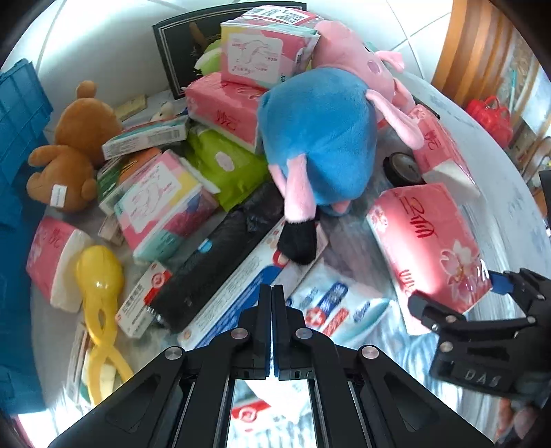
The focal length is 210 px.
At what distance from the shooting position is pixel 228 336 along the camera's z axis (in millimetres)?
73

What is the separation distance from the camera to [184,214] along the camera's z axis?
0.154 meters

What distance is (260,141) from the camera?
174mm

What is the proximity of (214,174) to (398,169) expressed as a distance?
20.1cm

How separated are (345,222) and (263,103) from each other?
0.127 meters

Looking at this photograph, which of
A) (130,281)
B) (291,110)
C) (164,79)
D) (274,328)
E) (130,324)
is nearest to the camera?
(274,328)

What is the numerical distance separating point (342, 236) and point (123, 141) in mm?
249

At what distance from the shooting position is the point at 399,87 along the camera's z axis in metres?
0.147

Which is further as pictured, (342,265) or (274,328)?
(342,265)

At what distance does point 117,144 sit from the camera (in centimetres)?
17.3

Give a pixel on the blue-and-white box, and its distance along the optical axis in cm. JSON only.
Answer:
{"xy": [241, 293], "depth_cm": 13.0}

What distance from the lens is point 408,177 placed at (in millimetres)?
199

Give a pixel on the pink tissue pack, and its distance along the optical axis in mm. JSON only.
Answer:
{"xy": [430, 252], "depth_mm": 121}

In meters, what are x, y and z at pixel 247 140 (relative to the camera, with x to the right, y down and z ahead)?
(-0.022, -0.086, 0.179)

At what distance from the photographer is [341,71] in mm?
122

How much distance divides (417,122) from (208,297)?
0.930 ft

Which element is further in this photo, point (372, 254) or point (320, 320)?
point (372, 254)

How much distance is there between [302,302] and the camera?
0.135 metres

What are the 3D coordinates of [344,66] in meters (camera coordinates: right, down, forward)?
(0.059, -0.139, 0.126)
